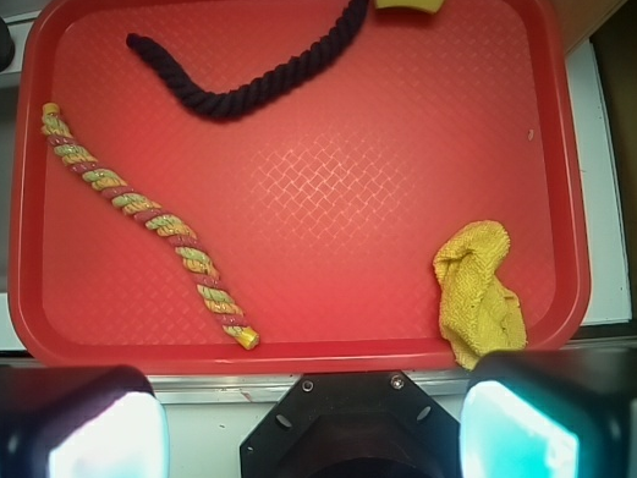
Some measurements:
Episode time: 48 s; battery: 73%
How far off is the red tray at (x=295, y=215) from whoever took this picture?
0.312 m.
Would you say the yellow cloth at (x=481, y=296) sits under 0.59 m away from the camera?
Yes.
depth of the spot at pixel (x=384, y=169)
0.319 m.
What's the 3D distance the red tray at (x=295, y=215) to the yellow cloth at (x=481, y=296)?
0.146 m.
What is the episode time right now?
The episode time is 48 s.
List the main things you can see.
Tray, two ropes, cloth, gripper
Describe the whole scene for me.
A red textured tray fills most of the view, with a dark twisted rope, a multicoloured twisted rope and a crumpled yellow cloth on it. Part of a yellow object shows at the top edge. A dark gripper with glowing, pale fingertips is at the bottom.
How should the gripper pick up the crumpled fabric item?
Pinch a raised fold and lift.
